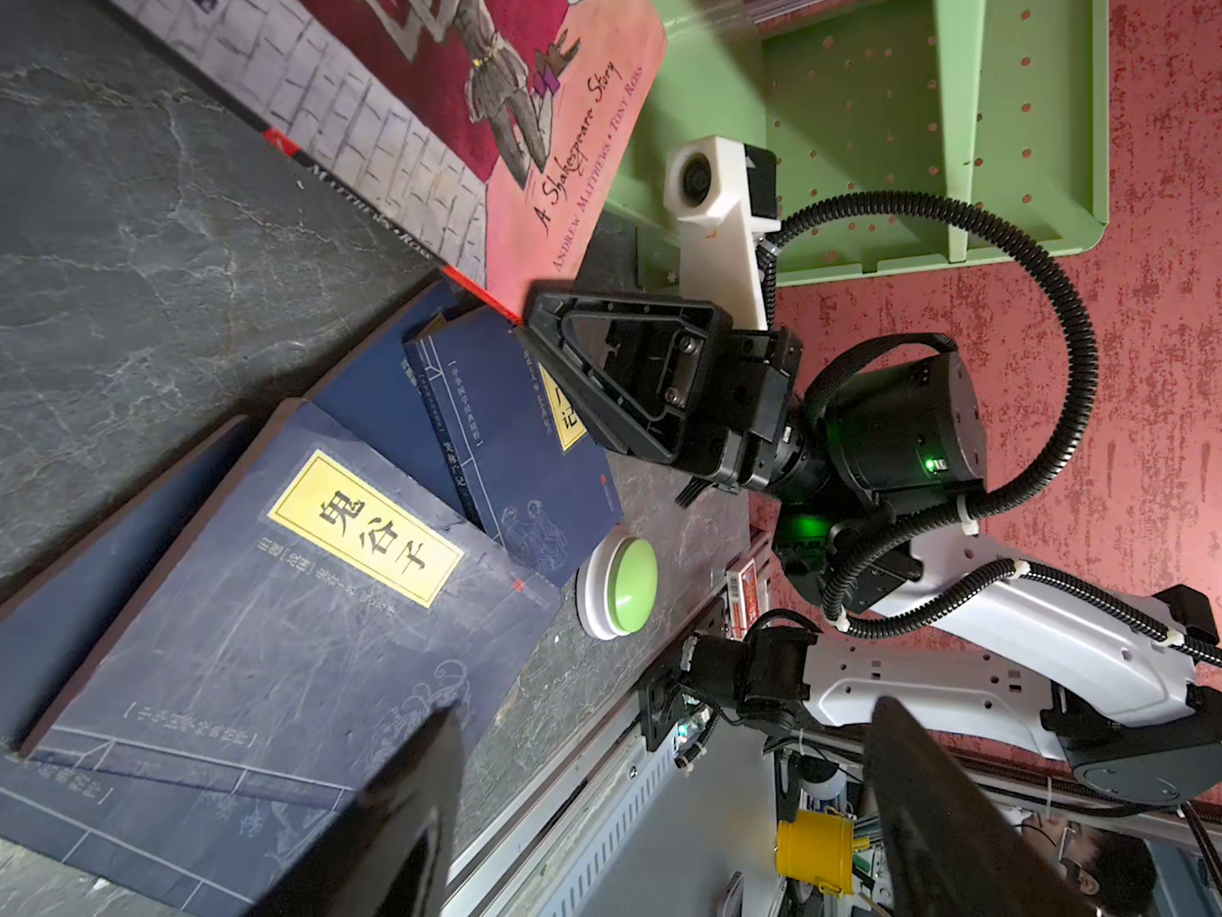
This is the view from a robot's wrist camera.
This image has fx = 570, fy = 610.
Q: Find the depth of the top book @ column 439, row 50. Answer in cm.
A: 16.4 cm.
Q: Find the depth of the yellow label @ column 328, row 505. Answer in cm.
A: 24.2 cm.
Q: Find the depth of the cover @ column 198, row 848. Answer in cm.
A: 21.4 cm.
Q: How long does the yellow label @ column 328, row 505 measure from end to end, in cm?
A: 8.7 cm.
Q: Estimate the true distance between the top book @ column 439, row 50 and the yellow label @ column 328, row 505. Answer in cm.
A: 17.5 cm.
